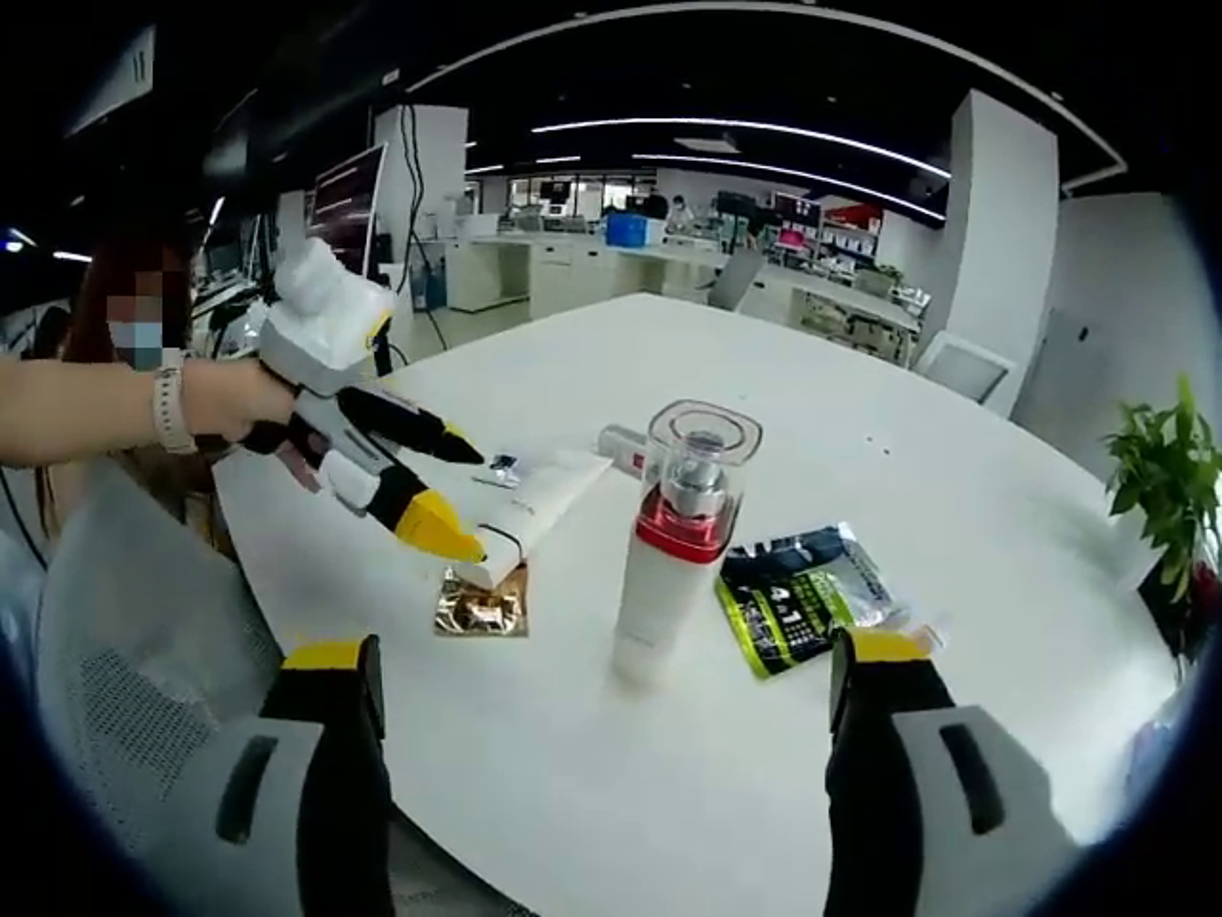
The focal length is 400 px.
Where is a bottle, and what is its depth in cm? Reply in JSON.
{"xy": [701, 444], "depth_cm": 13.8}
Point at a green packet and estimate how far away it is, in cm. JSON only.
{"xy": [787, 591], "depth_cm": 26.7}
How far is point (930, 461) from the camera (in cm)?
45.0
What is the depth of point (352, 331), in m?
0.172
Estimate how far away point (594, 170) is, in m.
4.715
